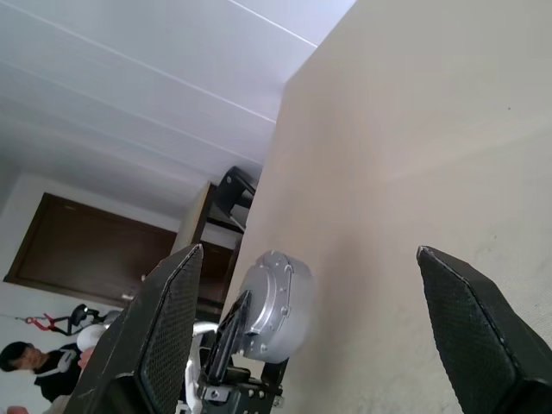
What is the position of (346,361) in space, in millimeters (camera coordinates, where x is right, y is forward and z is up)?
(57, 257, -119)

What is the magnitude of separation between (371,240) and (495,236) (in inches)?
4.20

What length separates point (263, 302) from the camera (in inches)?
9.49

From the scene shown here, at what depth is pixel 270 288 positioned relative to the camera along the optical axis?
24.6 cm

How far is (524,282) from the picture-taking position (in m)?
0.17

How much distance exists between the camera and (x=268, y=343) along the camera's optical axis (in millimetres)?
240

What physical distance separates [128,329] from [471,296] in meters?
0.07

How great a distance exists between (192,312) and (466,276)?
0.233 ft

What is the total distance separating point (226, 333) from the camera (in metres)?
0.24

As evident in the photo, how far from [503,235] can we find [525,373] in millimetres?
154

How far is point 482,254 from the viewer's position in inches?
7.73

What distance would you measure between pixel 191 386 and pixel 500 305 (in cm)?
24.0

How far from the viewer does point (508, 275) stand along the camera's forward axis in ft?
0.58

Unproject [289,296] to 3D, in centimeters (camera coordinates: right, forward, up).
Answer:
(1.3, 24.3, -6.4)

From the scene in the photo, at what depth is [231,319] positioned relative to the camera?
0.25 metres

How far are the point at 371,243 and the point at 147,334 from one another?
24.6 centimetres

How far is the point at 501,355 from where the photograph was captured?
65 mm

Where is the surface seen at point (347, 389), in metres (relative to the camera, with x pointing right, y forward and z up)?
(0.057, 0.251, -0.137)
